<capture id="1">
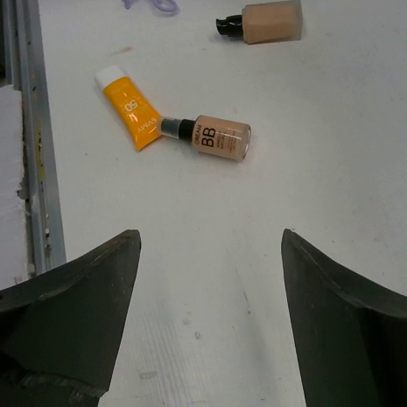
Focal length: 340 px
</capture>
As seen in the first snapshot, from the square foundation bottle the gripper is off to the left.
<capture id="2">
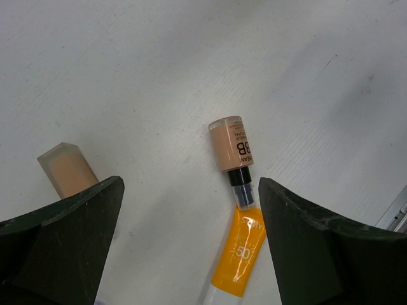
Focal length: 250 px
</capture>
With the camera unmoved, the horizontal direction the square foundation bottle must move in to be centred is right.
